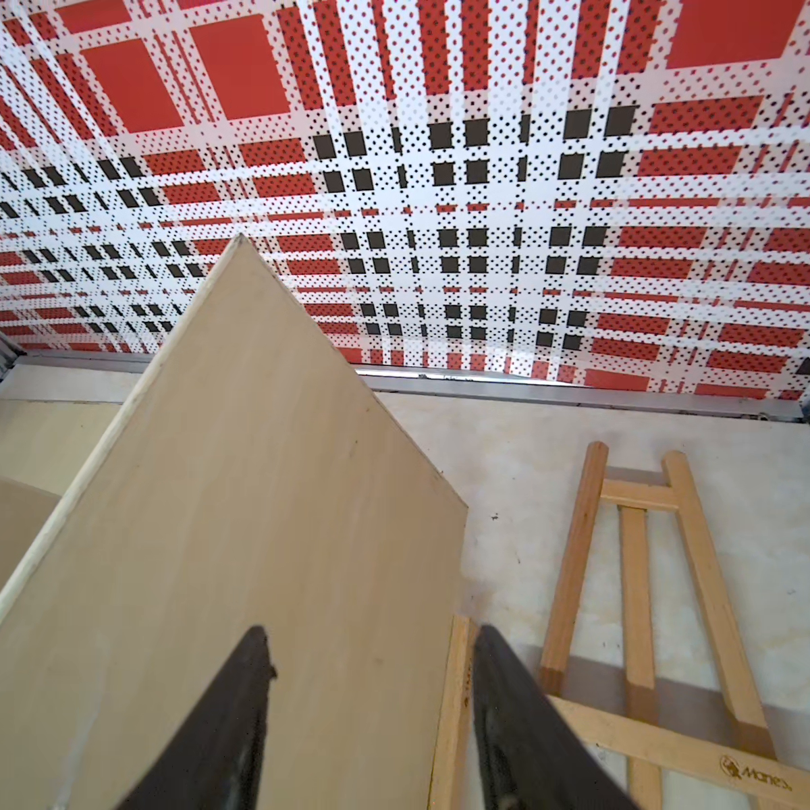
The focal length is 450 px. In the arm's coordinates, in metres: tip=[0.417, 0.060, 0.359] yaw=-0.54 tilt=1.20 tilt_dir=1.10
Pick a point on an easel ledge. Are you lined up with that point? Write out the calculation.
Easel ledge: pixel (452, 700)
Where the gripper would land, going straight down: (438, 781)
Error right in the image ≈ 0.016 m
Error up in the image ≈ 0.043 m
Image right, in the arm's axes = (cos(yaw), sin(yaw)) = (cos(-0.54), sin(-0.54)) = (0.858, -0.514)
Image up, in the arm's axes = (-sin(yaw), cos(yaw)) = (0.514, 0.858)
Move = error right × image right + error up × image up = 0.016 × (0.858, -0.514) + 0.043 × (0.514, 0.858) = (0.036, 0.029) m
Target = tip + move = (0.417, 0.060) + (0.036, 0.029) = (0.453, 0.089) m
Distance to move = √(0.036² + 0.029²) = 0.046 m
Lined up (within 0.02 m)? 0.046 ≥ 0.02, so no
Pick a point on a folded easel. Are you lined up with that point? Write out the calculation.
Folded easel: pixel (644, 561)
Where the gripper would land, going straight down: (438, 781)
Error right in the image ≈ 0.195 m
Error up in the image ≈ 0.144 m
Image right, in the arm's axes = (cos(yaw), sin(yaw)) = (cos(-0.54), sin(-0.54)) = (0.858, -0.514)
Image up, in the arm's axes = (-sin(yaw), cos(yaw)) = (0.514, 0.858)
Move = error right × image right + error up × image up = 0.195 × (0.858, -0.514) + 0.144 × (0.514, 0.858) = (0.241, 0.023) m
Target = tip + move = (0.417, 0.060) + (0.241, 0.023) = (0.658, 0.083) m
Distance to move = √(0.241² + 0.023²) = 0.242 m
Lined up (within 0.02 m)? 0.242 ≥ 0.02, so no
